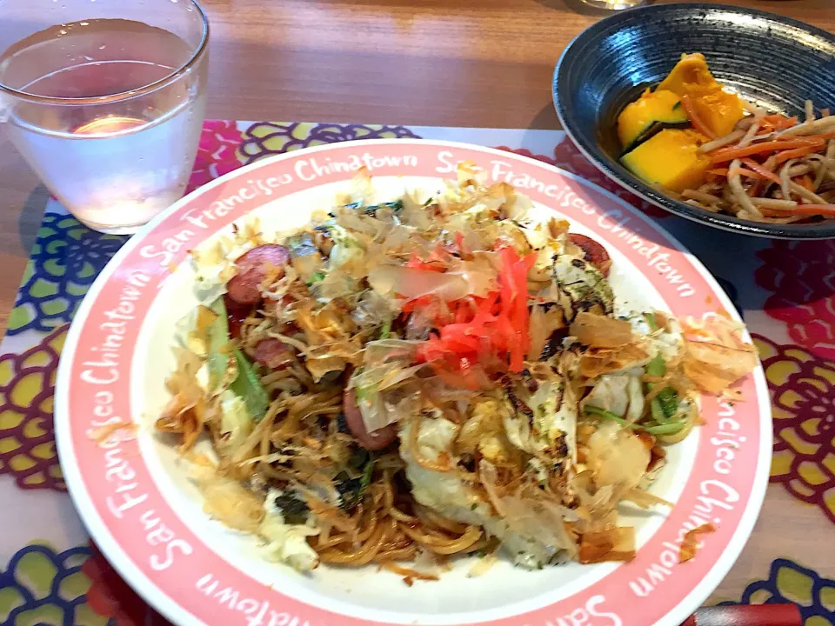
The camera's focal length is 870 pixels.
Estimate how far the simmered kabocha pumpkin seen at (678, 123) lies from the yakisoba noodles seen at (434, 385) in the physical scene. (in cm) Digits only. 19.8
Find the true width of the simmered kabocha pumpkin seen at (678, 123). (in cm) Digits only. 5.6
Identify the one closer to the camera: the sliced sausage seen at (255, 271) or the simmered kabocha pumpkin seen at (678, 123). sliced sausage
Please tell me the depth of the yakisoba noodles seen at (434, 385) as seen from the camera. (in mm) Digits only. 270
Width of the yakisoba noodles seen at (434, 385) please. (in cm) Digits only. 18.6
